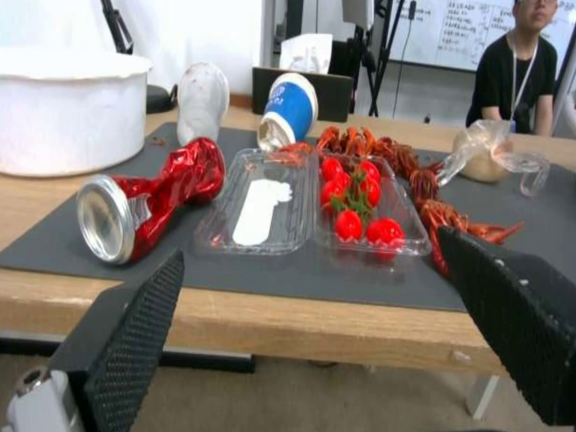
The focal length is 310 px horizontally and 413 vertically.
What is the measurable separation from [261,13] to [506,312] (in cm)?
77.1

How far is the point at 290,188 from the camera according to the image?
376 mm

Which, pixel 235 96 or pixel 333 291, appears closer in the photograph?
pixel 333 291

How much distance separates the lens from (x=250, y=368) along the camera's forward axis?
1.132m

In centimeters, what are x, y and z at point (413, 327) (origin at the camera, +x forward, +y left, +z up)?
(23.0, -9.4, -6.3)

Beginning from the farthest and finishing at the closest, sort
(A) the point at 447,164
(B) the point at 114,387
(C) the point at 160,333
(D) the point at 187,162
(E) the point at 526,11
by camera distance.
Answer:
(E) the point at 526,11 → (A) the point at 447,164 → (D) the point at 187,162 → (C) the point at 160,333 → (B) the point at 114,387

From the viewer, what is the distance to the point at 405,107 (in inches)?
108.82

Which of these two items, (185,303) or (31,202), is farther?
(31,202)

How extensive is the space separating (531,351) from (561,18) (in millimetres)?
3242

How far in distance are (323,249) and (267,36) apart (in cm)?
67.9

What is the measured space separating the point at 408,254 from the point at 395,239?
0.044 feet

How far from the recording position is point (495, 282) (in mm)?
87

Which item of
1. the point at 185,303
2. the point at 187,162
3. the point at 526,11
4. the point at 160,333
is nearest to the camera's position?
the point at 160,333

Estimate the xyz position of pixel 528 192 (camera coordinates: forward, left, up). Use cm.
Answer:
(45.0, -35.3, 2.6)

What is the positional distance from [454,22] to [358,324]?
2.722 metres

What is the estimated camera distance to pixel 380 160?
414mm

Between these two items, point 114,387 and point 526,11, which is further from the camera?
point 526,11

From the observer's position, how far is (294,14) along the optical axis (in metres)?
0.883

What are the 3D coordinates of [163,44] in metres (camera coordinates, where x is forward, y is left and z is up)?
(0.758, 0.312, 0.322)

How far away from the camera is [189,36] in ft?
2.444

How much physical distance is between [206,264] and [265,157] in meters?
0.202

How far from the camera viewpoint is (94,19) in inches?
29.13

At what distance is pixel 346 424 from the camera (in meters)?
1.027
